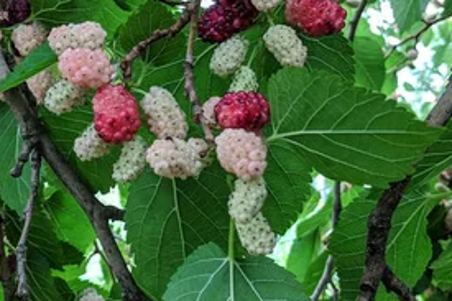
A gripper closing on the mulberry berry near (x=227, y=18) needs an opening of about 13 millimetres.
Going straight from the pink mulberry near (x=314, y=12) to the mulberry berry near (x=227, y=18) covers 34 millimetres.
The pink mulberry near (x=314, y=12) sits 451 millimetres from the camera.
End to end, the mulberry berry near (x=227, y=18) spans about 22 millimetres.
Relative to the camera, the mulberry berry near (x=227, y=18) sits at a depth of 469 millimetres.
